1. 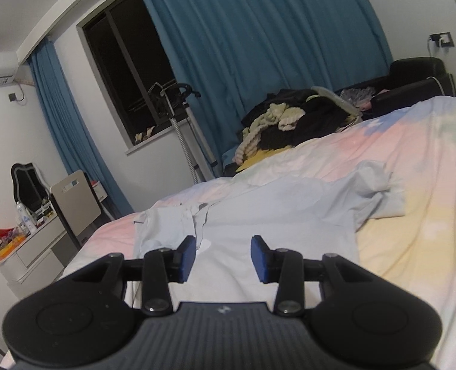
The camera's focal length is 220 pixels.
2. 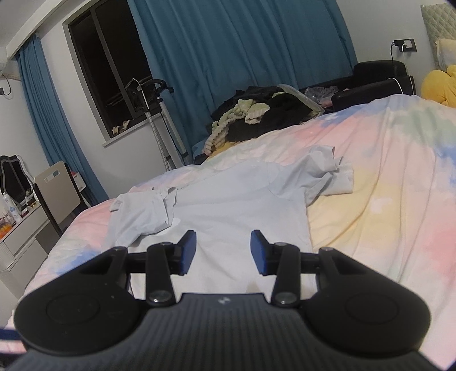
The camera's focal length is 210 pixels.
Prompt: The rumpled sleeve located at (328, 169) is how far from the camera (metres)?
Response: 0.324 m

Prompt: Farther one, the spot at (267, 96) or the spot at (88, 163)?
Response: the spot at (88, 163)

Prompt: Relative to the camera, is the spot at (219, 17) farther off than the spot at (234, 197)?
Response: yes

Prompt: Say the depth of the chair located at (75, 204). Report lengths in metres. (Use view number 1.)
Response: 1.130 m

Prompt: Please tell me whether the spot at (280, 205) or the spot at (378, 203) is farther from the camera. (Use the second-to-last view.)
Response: the spot at (280, 205)

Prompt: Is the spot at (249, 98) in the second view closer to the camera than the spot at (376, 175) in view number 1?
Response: no

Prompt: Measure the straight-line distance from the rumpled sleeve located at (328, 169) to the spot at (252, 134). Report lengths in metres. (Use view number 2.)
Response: 0.921 m

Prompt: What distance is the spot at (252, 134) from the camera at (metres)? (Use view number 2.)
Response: 1.206 m

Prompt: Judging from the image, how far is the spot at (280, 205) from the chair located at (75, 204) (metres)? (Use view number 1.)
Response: 1.254 m

